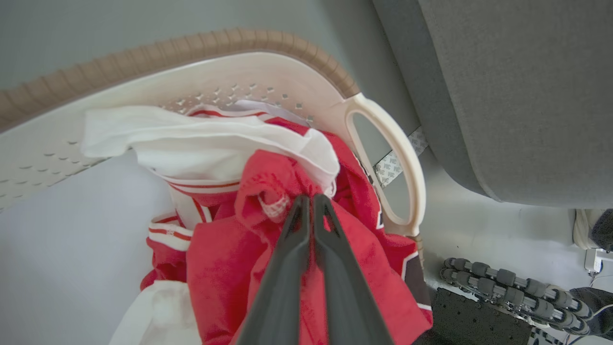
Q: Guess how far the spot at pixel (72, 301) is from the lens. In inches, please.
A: 6.3 in
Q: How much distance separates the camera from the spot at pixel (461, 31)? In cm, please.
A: 21.9 cm
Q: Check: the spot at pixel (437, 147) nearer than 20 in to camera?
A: Yes
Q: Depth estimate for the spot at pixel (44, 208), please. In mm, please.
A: 158 mm
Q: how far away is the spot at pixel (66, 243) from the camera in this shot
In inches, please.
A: 6.3 in
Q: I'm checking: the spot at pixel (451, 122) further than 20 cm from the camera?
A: Yes
